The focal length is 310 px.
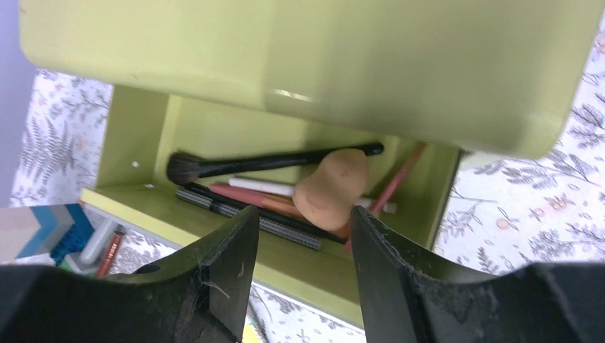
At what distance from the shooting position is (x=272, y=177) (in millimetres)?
236

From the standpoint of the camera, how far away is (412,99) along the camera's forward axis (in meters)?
0.109

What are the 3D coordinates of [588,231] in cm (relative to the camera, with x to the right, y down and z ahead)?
(21.7, 4.3, 23.4)

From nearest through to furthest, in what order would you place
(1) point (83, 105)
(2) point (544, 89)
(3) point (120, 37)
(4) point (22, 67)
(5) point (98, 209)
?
(2) point (544, 89), (3) point (120, 37), (5) point (98, 209), (1) point (83, 105), (4) point (22, 67)

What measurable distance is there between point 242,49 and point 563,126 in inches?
4.68

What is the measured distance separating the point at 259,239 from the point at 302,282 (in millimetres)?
56

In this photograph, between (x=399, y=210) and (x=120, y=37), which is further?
(x=399, y=210)

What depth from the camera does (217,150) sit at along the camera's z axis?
0.829 feet

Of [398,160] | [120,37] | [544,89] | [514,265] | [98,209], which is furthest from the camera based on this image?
[514,265]

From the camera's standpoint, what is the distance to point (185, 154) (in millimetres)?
261

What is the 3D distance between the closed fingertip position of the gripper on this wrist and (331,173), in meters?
0.045

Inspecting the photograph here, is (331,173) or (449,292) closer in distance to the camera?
(449,292)

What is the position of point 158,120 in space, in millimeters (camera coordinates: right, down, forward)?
(-126, -47, 264)

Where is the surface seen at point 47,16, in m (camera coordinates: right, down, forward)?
(-0.145, -0.089, 0.171)

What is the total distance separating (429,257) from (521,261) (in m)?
0.223

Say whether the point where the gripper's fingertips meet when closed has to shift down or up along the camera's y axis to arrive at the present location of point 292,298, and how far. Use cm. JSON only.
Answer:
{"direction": "down", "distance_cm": 5.2}

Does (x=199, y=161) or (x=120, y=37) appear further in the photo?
(x=199, y=161)

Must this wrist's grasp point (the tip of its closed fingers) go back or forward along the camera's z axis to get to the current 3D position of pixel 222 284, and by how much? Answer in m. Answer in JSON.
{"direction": "back", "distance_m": 0.062}

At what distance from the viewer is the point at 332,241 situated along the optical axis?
21.9 centimetres

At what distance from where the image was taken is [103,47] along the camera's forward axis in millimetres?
160

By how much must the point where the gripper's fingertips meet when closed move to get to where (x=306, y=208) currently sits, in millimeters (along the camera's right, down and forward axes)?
(1, 2, 38)

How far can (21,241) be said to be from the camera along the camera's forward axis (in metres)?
0.355

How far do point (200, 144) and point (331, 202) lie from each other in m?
0.135

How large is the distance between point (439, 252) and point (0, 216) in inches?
17.91

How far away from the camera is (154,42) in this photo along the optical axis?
5.80 inches

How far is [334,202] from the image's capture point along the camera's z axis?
181 mm

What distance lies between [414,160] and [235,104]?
0.117 metres
